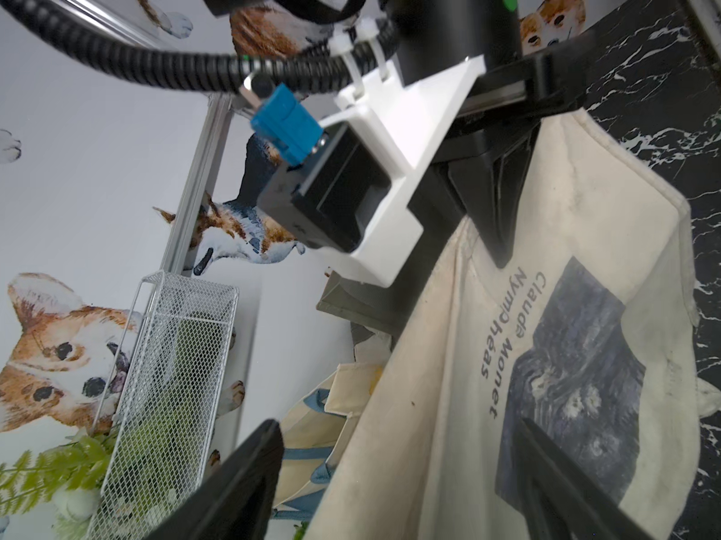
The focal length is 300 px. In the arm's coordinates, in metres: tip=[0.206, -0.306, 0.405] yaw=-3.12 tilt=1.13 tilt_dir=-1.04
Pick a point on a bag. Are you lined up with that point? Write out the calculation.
Bag: pixel (320, 422)
Spot straight below the gripper: (652, 421)
Offset right in the picture: about -0.396 m
Offset up in the picture: about -0.002 m
Picture right, in the arm's axes = (cos(yaw), sin(yaw)) = (cos(-3.12), sin(-3.12)) = (-1.000, -0.022)
Picture up, in the arm's axes = (-sin(yaw), cos(yaw)) = (0.022, -1.000)
Move = offset right * picture right + offset up * picture up = -0.396 * (-1.000, -0.022) + (-0.002) * (0.022, -1.000) = (0.396, 0.011) m
Goal = tip + move = (0.206, -0.306) + (0.396, 0.011) = (0.602, -0.295) m
Distance to move = sqrt(0.396^2 + 0.011^2) = 0.396 m
Lined up (within 0.02 m)? 0.396 >= 0.02, so no
